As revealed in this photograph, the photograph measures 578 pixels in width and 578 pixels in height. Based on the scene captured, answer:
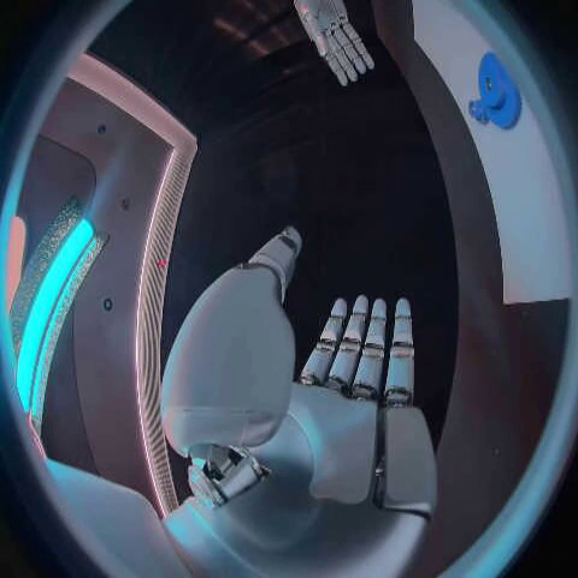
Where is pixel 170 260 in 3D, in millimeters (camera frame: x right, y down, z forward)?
(-1186, -225, 1337)

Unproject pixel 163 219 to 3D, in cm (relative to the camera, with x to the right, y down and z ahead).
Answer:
(-122.9, -53.4, 123.0)

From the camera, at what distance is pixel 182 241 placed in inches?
47.86

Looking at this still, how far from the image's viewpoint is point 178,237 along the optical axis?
1268 millimetres

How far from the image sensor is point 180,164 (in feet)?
4.108

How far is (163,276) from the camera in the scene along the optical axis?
1.293 m

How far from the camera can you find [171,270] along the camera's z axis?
4.260 feet

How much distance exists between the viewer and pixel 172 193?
1255 millimetres

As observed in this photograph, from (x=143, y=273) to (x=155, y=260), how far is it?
15.5 centimetres

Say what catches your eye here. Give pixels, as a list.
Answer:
- palm [351, 397]

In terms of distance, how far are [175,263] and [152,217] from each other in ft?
1.473

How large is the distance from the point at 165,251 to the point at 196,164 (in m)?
0.739

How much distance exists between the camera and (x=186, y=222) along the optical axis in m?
1.220

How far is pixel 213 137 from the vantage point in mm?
1147
